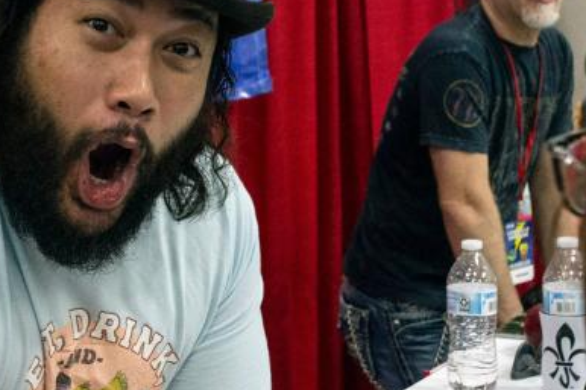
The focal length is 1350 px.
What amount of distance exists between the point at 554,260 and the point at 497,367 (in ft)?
0.63

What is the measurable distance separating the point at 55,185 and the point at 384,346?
1.93 meters

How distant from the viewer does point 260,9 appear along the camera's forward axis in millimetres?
1424

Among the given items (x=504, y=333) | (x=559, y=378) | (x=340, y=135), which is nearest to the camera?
(x=559, y=378)

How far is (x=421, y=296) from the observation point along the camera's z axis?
312 cm

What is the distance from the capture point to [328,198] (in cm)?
367

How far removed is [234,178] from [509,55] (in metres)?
1.71

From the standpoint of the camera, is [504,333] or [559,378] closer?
[559,378]

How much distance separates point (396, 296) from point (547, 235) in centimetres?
43

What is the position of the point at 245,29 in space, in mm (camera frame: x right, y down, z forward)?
(-52, -180, 1476)

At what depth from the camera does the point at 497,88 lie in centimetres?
316

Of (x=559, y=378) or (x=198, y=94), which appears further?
(x=559, y=378)

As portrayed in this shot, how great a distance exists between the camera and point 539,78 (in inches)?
129

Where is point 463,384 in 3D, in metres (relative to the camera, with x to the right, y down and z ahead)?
(0.26, 0.29, 2.11)

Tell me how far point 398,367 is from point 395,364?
1 cm

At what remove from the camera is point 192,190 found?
1.50m

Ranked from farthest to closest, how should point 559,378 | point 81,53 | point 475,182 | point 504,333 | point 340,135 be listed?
point 340,135
point 475,182
point 504,333
point 559,378
point 81,53

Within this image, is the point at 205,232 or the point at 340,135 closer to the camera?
the point at 205,232

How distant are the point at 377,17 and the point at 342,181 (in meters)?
0.46

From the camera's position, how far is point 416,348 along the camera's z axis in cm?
310

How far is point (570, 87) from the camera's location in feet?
11.3

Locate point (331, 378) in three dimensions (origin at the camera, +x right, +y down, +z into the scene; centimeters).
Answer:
(10, 50, 371)

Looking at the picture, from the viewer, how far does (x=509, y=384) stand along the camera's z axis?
214cm
